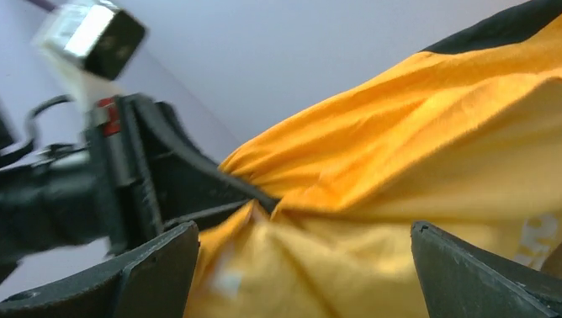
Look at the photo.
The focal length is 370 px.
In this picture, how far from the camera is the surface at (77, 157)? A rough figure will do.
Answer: It's about 22 cm away.
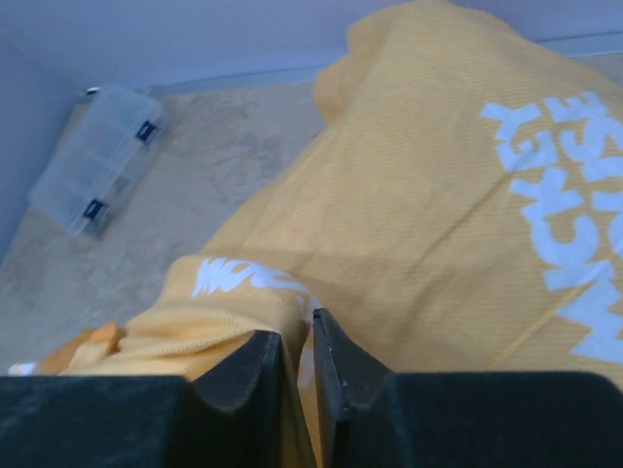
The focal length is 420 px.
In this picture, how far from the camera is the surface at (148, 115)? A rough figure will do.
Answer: It's about 53 cm away.
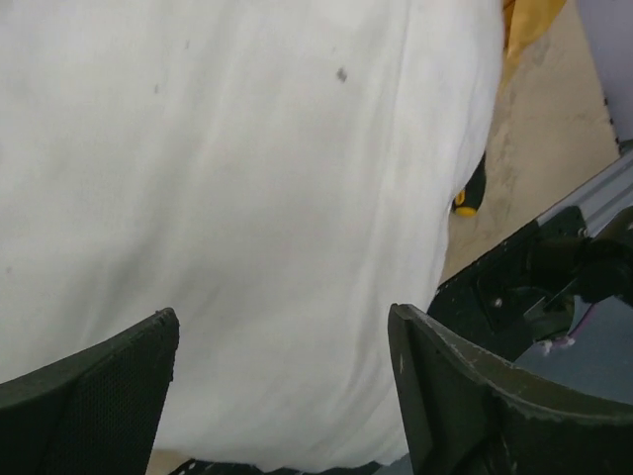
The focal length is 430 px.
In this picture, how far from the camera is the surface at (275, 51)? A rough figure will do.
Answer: It's about 21 cm away.
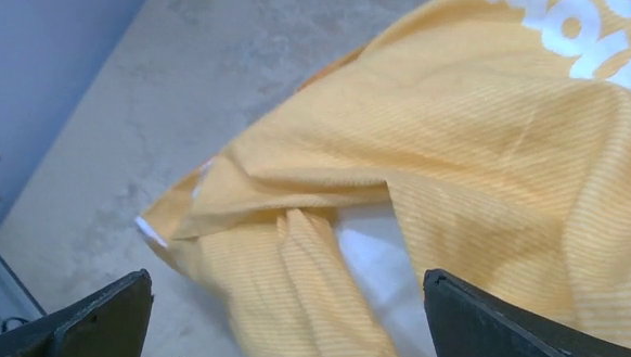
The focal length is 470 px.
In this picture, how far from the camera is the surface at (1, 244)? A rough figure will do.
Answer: It's about 57 cm away.
